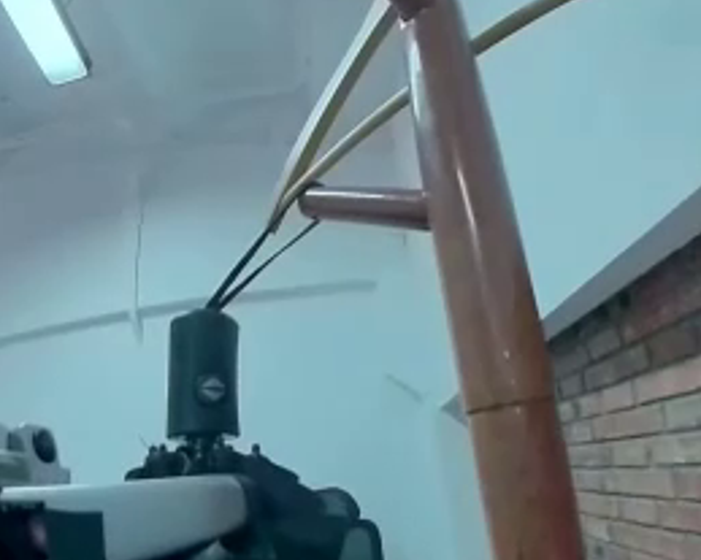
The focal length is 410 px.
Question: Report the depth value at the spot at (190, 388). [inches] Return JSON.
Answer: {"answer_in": 7.3}

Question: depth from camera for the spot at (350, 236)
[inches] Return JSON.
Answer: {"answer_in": 89.8}

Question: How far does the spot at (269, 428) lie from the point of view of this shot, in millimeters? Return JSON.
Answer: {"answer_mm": 1861}

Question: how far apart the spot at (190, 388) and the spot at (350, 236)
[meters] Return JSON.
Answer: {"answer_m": 2.115}

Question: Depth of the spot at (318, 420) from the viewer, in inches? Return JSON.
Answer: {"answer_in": 73.4}

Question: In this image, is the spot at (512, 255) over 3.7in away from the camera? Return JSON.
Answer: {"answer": true}

